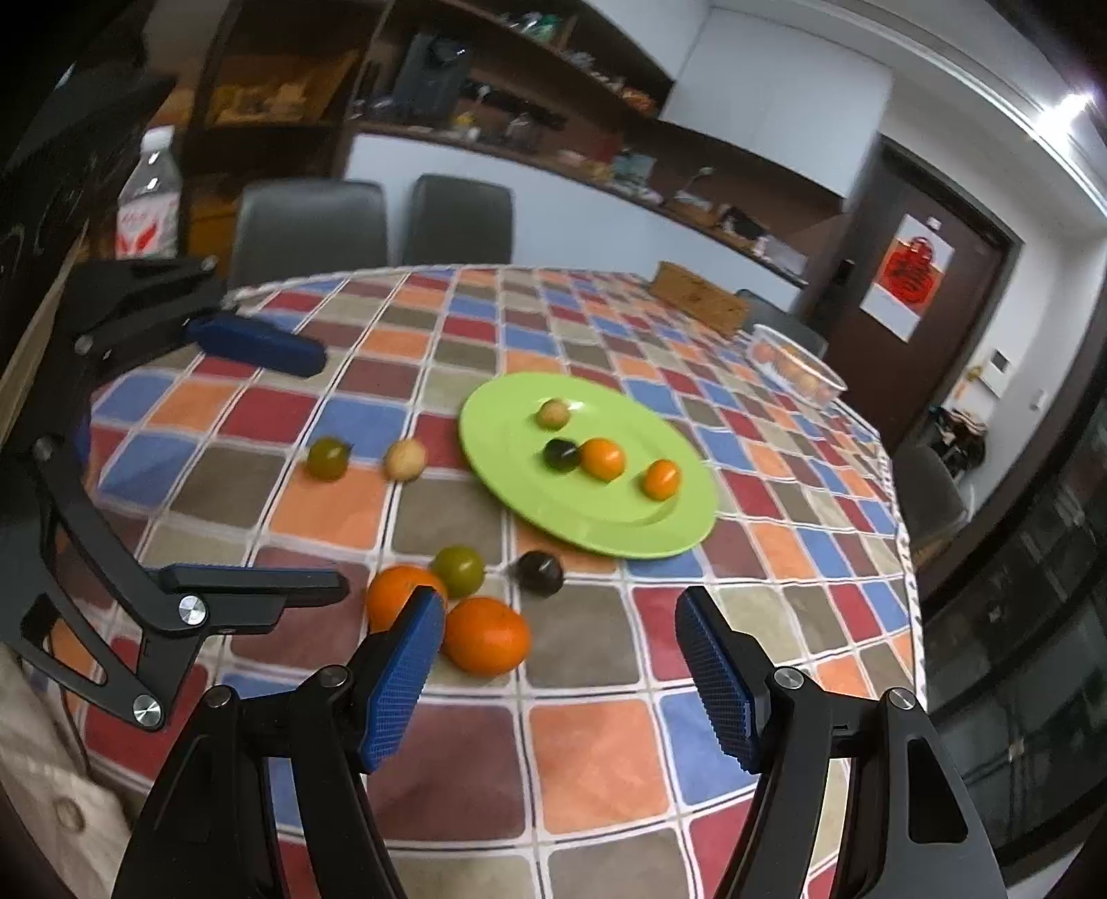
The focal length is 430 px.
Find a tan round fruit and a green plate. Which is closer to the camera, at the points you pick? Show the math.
Tan round fruit: pixel (405, 460), depth ≈ 25.9 cm
Green plate: pixel (613, 519), depth ≈ 30.7 cm
Depths: 25.9 < 30.7
Closer: tan round fruit
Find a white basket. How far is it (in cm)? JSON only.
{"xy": [793, 369], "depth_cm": 78.1}
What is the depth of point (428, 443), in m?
0.307
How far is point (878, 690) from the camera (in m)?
0.261
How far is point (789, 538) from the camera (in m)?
0.383
